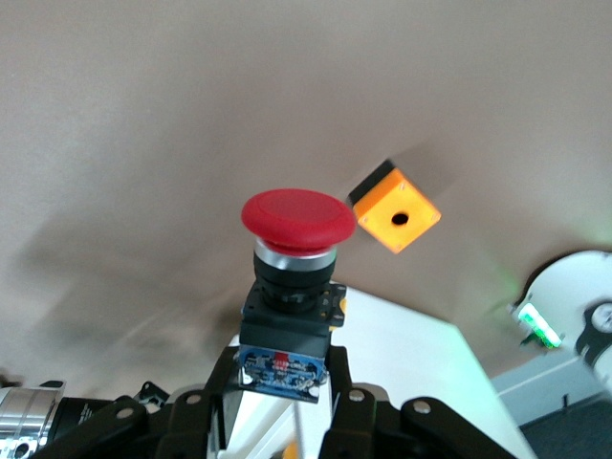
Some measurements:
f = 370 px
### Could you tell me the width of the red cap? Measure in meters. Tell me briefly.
The red cap is approximately 0.039m in width.

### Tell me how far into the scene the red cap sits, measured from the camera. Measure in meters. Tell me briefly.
The estimated depth of the red cap from the camera is 0.123m.

